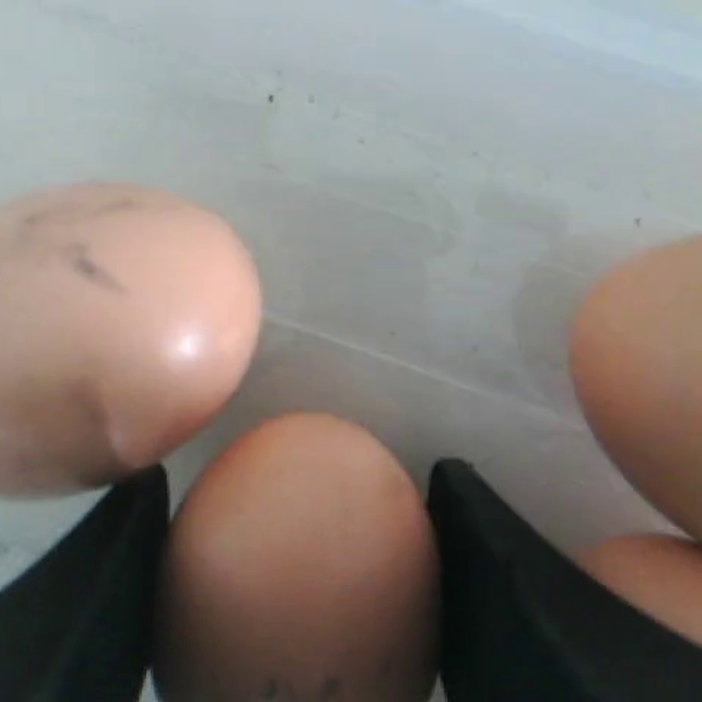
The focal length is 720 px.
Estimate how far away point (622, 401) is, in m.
0.095
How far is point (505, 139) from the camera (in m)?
0.121
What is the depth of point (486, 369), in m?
0.124
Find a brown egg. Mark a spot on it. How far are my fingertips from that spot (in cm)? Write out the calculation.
Where the fingertips would meet: pixel (300, 511), depth ≈ 12.0 cm
Brown egg: pixel (300, 585), depth ≈ 8.8 cm
Forward = object depth - fingertip depth = 8.8 - 12.0 = -3.2 cm
Right of the fingertips ≈ 0.0 cm
Down from the fingertips ≈ 0.0 cm
Straight-line distance = sqrt(forward^2 + right^2 + down^2) = sqrt((-3.2)^2 + 0.0^2 + 0.0^2) = 3.2 cm
